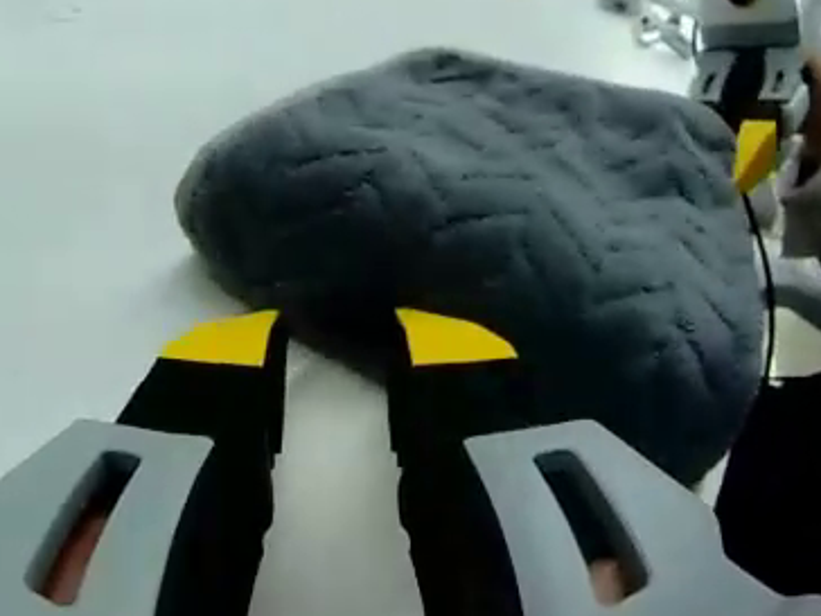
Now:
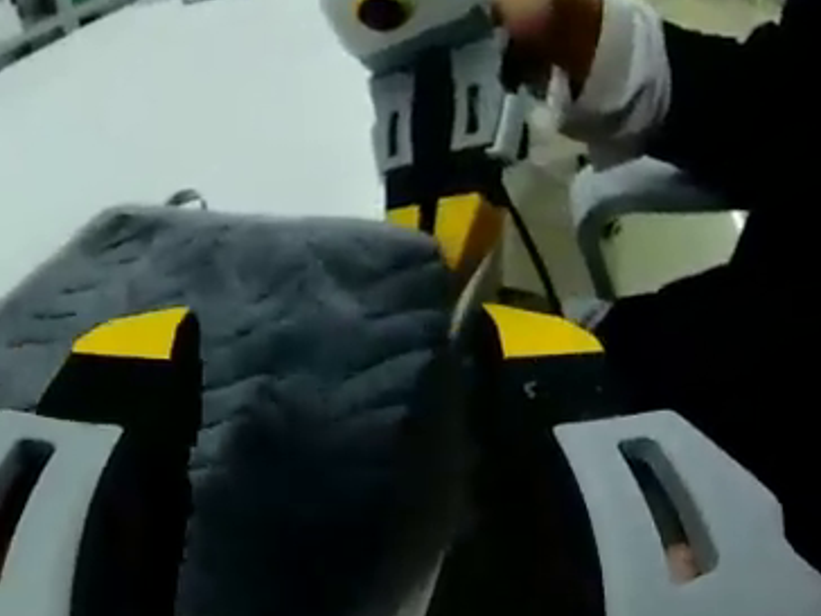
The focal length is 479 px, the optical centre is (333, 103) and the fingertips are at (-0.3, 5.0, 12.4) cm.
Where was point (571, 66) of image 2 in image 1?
[816, 144]
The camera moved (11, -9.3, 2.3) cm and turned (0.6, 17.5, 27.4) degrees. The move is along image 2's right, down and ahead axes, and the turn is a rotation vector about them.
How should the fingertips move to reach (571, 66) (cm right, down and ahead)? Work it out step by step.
In image 1: (816, 144)
Lens distortion: too large to triangulate
Depth ~ 28.7 cm
Right of the camera ~ 15.7 cm
Down from the camera ~ -2.4 cm
Offset = (right, down, depth) - fingertips = (15.7, -2.4, 28.7) - (-0.3, 5.0, 12.4) = (16.0, -7.4, 16.3) cm
Would closing now pinch that exact spot? no
